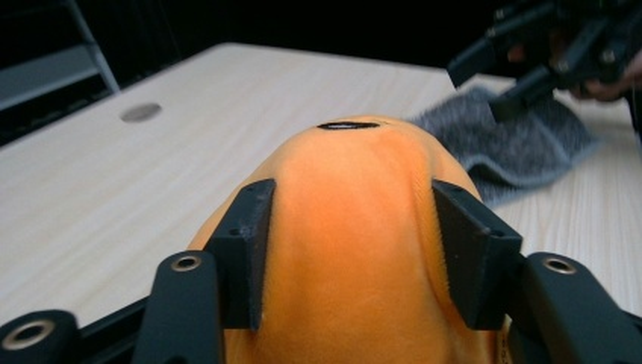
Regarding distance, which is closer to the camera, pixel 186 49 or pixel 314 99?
pixel 314 99

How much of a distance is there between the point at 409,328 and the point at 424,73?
0.423 metres

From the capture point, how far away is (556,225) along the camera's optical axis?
0.757 ft

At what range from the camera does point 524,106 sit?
0.724 feet

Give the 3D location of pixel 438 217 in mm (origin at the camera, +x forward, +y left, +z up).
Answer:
(90, -33, -10)

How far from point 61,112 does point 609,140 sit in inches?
91.43

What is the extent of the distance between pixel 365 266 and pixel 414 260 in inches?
0.50

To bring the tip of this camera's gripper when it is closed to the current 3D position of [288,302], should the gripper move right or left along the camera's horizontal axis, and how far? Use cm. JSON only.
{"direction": "left", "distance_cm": 1.8}

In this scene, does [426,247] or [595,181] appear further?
[595,181]

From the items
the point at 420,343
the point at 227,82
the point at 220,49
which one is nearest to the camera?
the point at 420,343

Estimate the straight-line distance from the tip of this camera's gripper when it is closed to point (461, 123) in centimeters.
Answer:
18.8

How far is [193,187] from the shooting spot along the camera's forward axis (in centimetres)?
29.3

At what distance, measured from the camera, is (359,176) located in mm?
91

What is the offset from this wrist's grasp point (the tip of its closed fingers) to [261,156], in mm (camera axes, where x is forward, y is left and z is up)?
(209, 68, 31)

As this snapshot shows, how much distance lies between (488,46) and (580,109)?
171 mm

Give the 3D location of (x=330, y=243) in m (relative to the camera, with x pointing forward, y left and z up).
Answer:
(0.083, -0.003, -0.016)

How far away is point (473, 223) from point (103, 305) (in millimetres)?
231

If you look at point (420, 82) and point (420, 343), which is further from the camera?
point (420, 82)

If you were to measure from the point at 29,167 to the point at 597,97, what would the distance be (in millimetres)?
540

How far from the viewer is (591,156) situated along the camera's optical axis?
28.5 centimetres

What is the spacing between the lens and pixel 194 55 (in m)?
1.393

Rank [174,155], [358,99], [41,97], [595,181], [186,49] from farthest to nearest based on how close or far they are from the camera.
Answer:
[41,97], [186,49], [358,99], [174,155], [595,181]

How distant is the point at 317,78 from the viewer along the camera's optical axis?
454mm

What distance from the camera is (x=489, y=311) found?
7.2cm

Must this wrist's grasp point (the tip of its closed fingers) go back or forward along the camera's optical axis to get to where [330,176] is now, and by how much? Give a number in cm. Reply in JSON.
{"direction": "back", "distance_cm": 2.1}

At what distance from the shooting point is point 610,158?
281 mm

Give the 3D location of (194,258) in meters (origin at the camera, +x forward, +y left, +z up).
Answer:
(0.067, 0.026, -0.016)
